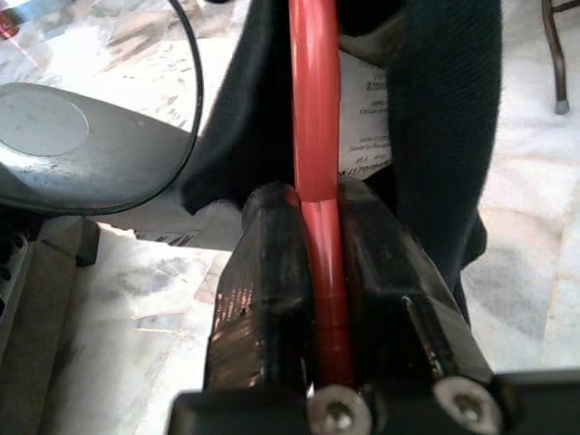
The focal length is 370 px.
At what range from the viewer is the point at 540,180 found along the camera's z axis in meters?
0.865

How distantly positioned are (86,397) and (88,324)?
17.2 cm

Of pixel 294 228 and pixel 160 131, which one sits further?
pixel 160 131

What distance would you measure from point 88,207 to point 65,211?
0.045 ft

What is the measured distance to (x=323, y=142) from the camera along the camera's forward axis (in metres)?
0.078

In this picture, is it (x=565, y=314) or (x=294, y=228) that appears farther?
(x=565, y=314)

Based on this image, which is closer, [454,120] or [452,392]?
[452,392]

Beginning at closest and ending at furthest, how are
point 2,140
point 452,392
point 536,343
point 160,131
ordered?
point 452,392 → point 2,140 → point 160,131 → point 536,343

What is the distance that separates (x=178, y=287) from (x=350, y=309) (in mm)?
915

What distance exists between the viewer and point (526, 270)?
76.0 cm

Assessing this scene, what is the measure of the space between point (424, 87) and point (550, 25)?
1.118 meters

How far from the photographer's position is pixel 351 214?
0.076m

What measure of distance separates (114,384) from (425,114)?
3.249ft

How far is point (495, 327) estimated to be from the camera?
71.8 cm

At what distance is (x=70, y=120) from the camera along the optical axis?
0.242 metres

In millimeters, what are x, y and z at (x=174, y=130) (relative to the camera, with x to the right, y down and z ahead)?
(-90, -64, 285)

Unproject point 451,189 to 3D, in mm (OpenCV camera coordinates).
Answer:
(41, -6, 93)

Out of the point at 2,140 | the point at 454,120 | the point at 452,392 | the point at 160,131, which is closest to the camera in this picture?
the point at 452,392

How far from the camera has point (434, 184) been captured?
0.092 metres

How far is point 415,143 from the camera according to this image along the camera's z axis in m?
0.087

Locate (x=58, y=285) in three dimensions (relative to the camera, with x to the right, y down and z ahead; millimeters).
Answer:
(-564, 178, 884)

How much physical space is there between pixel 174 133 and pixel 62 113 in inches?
2.91

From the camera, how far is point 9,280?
0.225 m
